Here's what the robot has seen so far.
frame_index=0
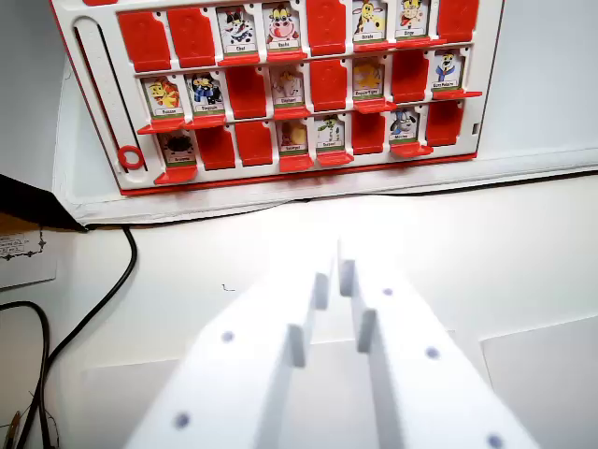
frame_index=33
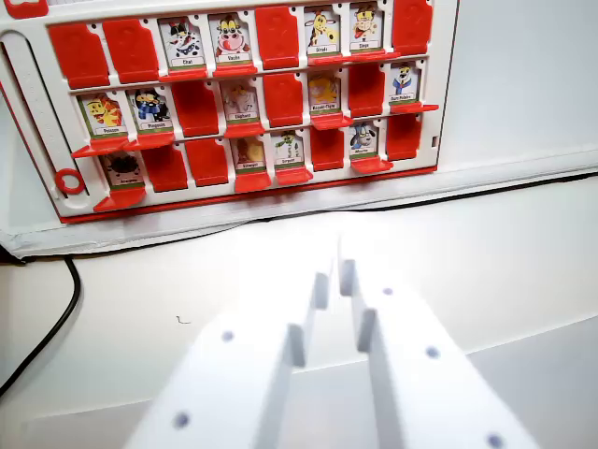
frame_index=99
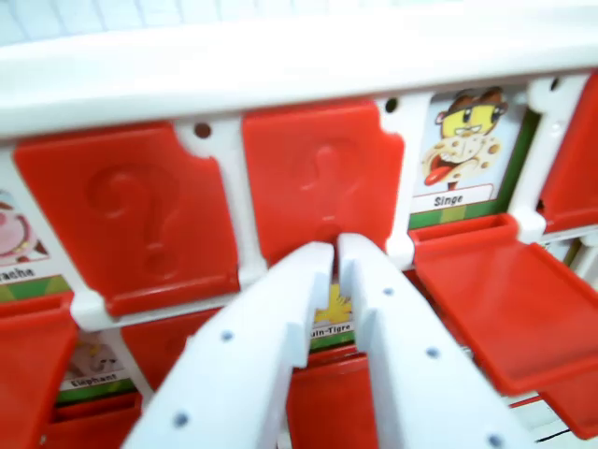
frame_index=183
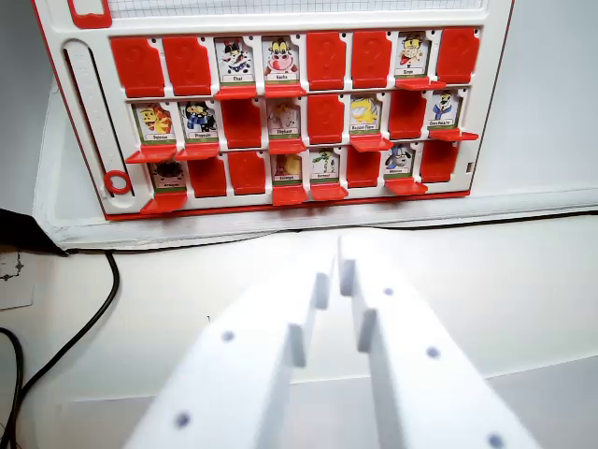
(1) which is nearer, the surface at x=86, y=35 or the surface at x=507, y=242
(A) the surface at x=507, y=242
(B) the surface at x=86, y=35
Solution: B
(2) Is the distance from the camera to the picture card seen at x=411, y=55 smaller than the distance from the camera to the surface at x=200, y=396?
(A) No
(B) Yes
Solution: A
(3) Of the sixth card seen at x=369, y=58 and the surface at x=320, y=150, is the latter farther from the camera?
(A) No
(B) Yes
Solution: B
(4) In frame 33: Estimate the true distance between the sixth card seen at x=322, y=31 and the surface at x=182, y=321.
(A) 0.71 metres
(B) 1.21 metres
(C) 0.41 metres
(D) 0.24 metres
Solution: D
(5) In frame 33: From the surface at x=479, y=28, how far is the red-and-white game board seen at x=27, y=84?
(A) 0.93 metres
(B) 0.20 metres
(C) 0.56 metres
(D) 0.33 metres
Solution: D
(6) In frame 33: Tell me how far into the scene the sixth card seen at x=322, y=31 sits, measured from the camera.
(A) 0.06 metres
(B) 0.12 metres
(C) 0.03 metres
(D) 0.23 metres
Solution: D
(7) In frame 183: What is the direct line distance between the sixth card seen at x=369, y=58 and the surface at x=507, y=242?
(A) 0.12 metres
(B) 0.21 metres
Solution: B
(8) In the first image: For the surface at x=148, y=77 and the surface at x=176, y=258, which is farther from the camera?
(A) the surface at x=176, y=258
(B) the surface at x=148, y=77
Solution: A
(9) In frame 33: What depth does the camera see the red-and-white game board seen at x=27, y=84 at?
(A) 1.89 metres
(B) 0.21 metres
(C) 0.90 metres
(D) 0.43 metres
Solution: B
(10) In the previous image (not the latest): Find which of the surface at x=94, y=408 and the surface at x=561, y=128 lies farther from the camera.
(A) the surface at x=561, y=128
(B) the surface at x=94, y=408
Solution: B
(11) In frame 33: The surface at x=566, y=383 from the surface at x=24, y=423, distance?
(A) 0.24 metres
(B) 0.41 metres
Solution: B
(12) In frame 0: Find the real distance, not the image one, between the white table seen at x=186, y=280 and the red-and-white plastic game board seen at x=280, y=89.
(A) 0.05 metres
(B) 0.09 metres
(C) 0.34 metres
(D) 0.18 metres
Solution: D
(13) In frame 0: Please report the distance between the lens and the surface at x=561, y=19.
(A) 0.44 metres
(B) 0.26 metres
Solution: B
